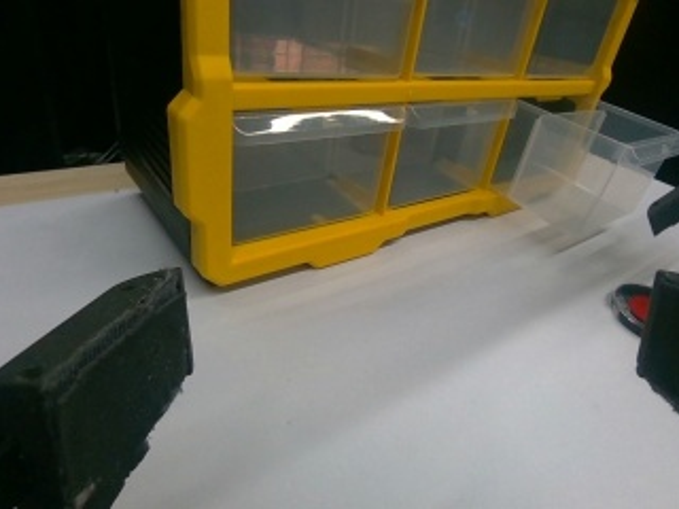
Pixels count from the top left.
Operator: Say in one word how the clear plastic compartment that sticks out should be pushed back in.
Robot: Gently
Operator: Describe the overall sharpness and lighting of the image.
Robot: The image is slightly soft and grainy, with a bright white surface against a very dark background.
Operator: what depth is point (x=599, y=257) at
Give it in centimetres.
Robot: About 37.6 cm
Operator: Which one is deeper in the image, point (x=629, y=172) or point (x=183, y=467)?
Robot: Point (x=629, y=172)
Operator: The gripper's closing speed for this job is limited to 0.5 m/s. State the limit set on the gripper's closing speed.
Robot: The gripper's closing speed is limited to 0.5 m/s.
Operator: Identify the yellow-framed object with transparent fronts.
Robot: It is a storage organizer cabinet with clear plastic drawers.
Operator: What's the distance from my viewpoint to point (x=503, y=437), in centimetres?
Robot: About 21.8 cm
